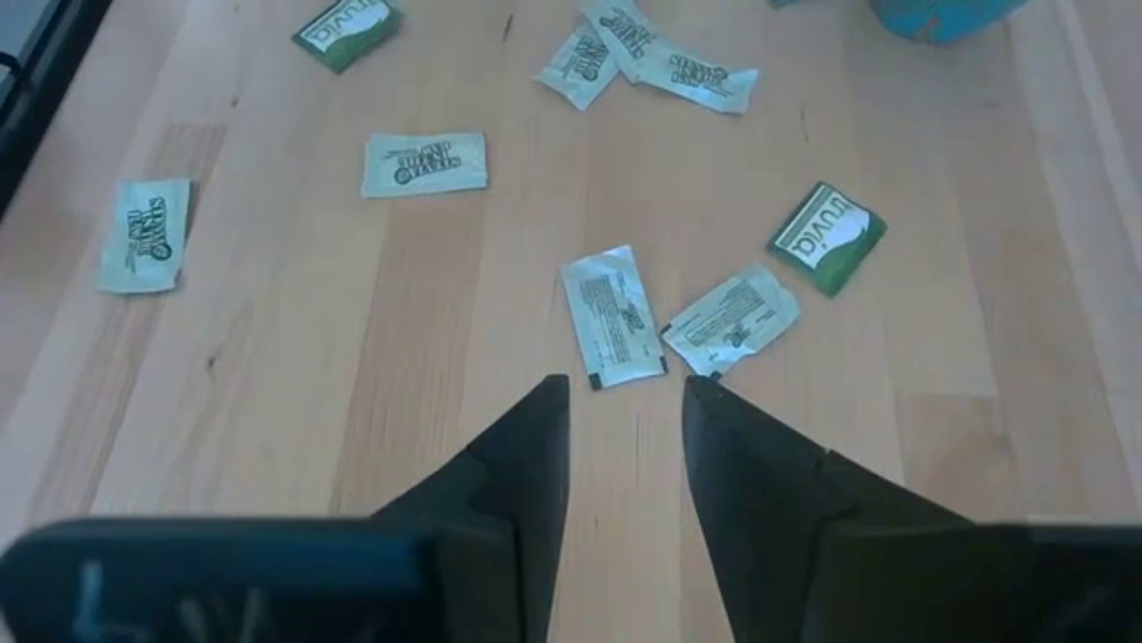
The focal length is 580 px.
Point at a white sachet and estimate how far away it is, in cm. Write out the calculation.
Position in the image: (620, 347)
Edge pixels: (593, 256), (630, 380)
Apparent size = sqrt((630 - 593)^2 + (380 - 256)^2) = 129 px
Real size: about 6.1 cm
Distance from the camera = focal length * real size / apparent size = 580 * 6.1 / 129 = 27.4 cm
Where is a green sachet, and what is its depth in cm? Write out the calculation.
Position in the image: (830, 233)
Edge pixels: (796, 211), (860, 261)
Apparent size = sqrt((860 - 796)^2 + (261 - 211)^2) = 81 px
Real size: about 3.8 cm
Distance from the camera = focal length * real size / apparent size = 580 * 3.8 / 81 = 27.2 cm
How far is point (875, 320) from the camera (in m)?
0.266
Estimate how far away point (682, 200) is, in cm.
28.8
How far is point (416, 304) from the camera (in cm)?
26.5
